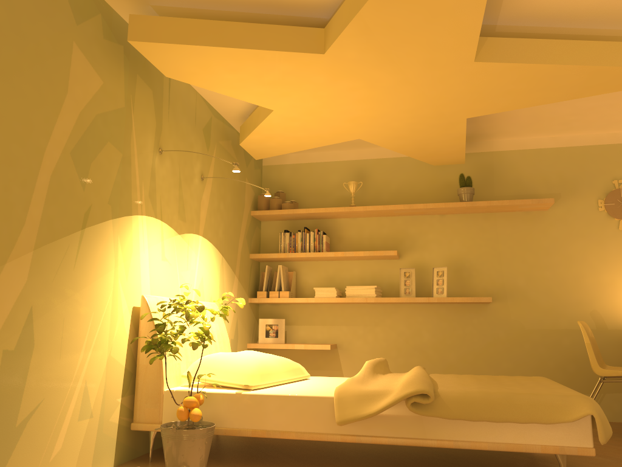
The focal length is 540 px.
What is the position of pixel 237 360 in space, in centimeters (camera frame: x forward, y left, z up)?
(308, 42, -72)

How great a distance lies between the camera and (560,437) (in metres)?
2.41

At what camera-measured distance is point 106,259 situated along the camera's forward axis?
2.77 metres

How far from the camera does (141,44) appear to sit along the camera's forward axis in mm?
2790

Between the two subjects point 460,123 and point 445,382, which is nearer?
point 445,382

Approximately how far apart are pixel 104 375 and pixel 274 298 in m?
2.18

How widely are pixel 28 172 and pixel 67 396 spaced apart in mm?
1015

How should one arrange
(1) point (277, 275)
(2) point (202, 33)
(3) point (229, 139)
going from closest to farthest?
1. (2) point (202, 33)
2. (3) point (229, 139)
3. (1) point (277, 275)

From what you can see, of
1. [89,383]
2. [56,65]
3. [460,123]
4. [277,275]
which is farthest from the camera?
[277,275]

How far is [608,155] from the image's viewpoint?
463 centimetres

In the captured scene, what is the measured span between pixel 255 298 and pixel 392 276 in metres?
1.25

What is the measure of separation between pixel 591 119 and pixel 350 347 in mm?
2781

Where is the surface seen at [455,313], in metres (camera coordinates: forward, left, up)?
(4.70, -1.26, -0.70)

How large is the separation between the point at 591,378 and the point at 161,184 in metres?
3.68

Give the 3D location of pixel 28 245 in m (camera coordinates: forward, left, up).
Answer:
(2.25, 1.18, -0.05)

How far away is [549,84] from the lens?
3.20 meters

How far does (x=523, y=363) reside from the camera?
4.51m

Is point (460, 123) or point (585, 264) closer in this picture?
point (460, 123)

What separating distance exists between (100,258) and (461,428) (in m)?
1.94

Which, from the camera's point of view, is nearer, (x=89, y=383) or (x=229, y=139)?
(x=89, y=383)

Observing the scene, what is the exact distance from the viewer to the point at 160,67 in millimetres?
3030

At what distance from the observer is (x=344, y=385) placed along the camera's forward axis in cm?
270

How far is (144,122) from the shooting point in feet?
10.5
